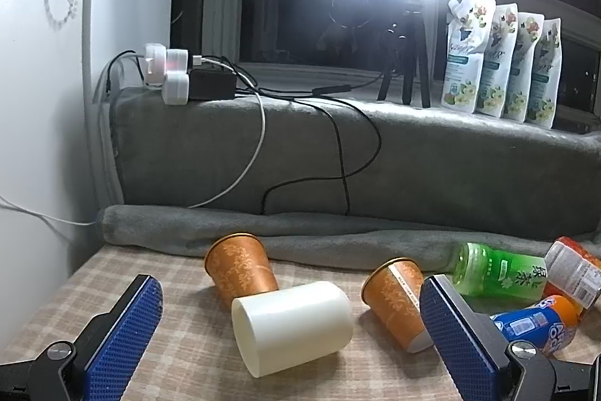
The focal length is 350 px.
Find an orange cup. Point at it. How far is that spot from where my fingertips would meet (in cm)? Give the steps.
Where the fingertips would meet: at (290, 273), depth: about 13.1 cm
Orange cup: at (236, 261), depth: about 34.7 cm
Forward = object depth - fingertip depth = 34.7 - 13.1 = 21.6 cm
Right of the fingertips: about -5.6 cm
Down from the fingertips: about 4.5 cm
Total distance = sqrt(forward^2 + right^2 + down^2) = sqrt(21.6^2 + (-5.6)^2 + 4.5^2) = 22.8 cm
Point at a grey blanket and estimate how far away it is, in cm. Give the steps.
Location: (327, 240)
Edge pixels: (323, 266), (327, 214)
Span in the image = sqrt((327 - 323)^2 + (266 - 214)^2) = 52 px
True span: about 6.9 cm
Depth = focal length * true span / span in the image = 350 * 6.9 / 52 = 46.4 cm
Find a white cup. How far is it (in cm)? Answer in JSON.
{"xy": [286, 328], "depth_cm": 26.2}
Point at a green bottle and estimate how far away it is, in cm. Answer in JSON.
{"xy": [478, 271], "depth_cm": 35.6}
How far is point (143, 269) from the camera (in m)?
0.411
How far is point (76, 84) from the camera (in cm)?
42.9
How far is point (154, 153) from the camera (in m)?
0.469
